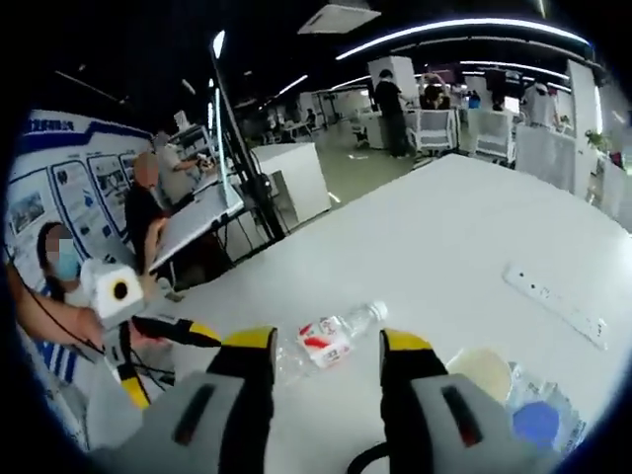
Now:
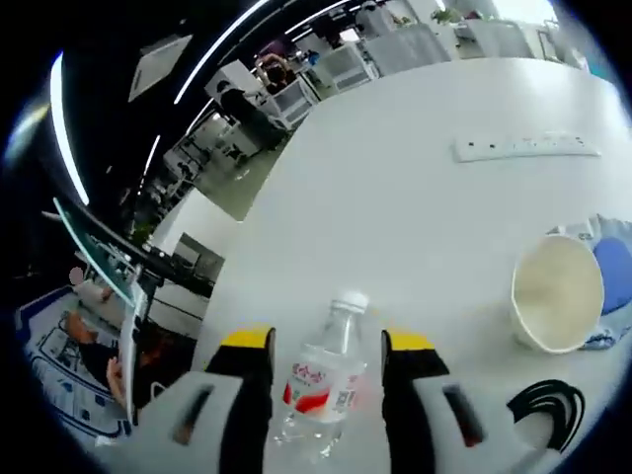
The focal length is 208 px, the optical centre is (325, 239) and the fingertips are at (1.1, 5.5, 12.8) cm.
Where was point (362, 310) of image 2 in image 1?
[380, 318]
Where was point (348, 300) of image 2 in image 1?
[377, 306]
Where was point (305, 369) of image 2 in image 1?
[328, 324]
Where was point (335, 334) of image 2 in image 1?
[355, 318]
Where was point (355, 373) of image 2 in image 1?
[348, 347]
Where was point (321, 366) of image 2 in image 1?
[337, 328]
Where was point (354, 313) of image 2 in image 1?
[374, 316]
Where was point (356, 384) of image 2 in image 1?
[343, 354]
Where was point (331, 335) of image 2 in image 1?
[352, 317]
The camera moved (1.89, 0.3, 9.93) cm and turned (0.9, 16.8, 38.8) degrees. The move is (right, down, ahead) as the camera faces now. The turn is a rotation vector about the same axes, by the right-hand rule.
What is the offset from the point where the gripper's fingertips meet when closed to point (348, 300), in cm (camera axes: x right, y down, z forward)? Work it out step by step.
In image 1: (377, 306)
Lens distortion: too large to triangulate
Estimated depth: about 17.0 cm
Right of the camera: about 1.9 cm
Down from the camera: about 5.2 cm
Offset = (right, down, depth) - fingertips = (1.9, 5.2, 17.0) - (1.1, 5.5, 12.8) = (0.8, -0.3, 4.2) cm
Between the fingers? no
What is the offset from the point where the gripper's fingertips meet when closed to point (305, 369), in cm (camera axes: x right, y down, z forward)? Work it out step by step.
In image 1: (328, 324)
Lens distortion: too large to triangulate
Estimated depth: about 13.7 cm
Right of the camera: about -1.5 cm
Down from the camera: about 10.1 cm
Offset = (right, down, depth) - fingertips = (-1.5, 10.1, 13.7) - (1.1, 5.5, 12.8) = (-2.6, 4.6, 0.9) cm
Between the fingers? no
